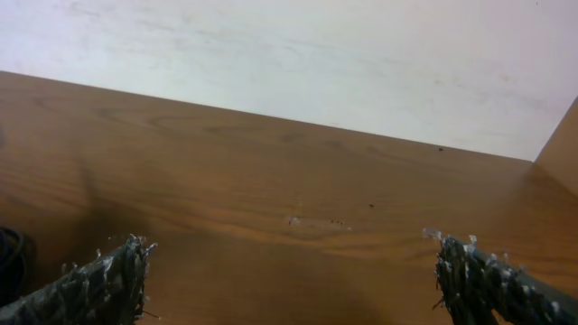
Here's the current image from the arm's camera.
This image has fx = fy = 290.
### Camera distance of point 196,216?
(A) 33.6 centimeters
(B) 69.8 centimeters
A

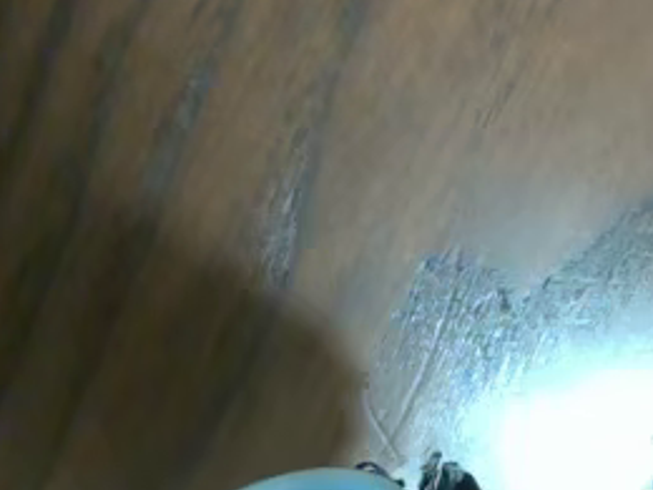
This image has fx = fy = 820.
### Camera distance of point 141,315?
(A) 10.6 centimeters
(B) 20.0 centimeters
A

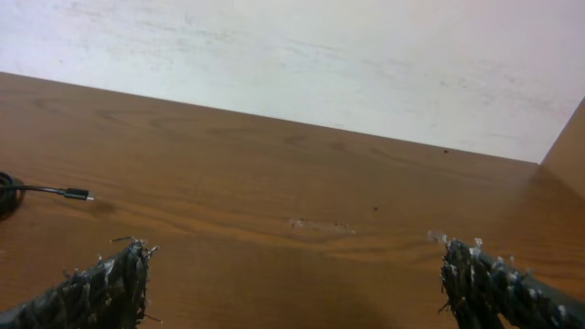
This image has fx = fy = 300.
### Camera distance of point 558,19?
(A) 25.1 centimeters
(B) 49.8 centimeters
B

